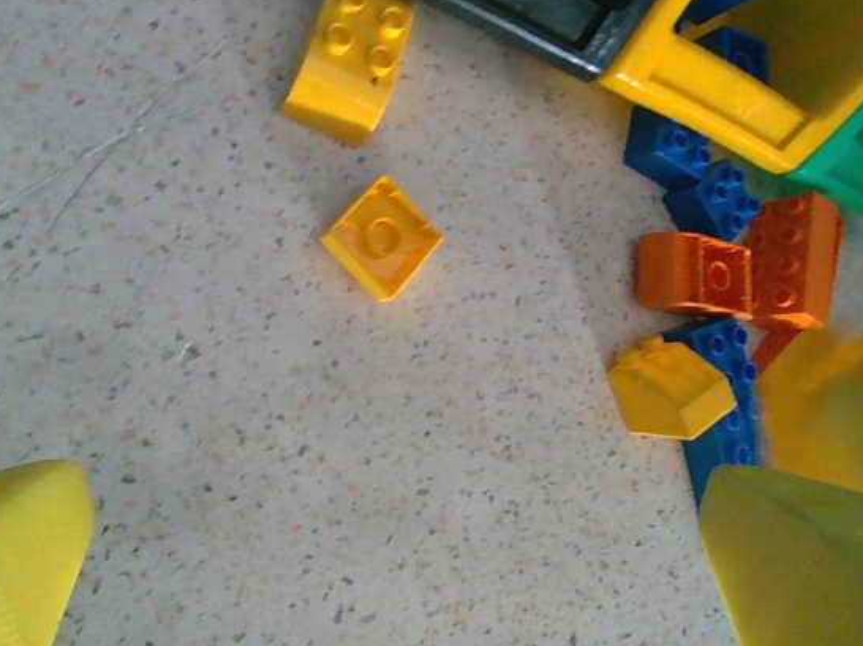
Sliding the blue lego at (664, 150) straight sideways out of the frame, which way is the longer trip, left or right?
Answer:
Left
When the yellow brick at (672, 395) is dragged toward the photo's centre, which side of it trails, left or right?
Answer:
Right
If this photo were flipped horizontally, would the blue lego at (664, 150) appear on the right or left side of the gripper?
Answer:
Left
Suppose a half-photo thumbnail must include the yellow brick at (672, 395). Which half, left or right, should it show?
Answer:
Right
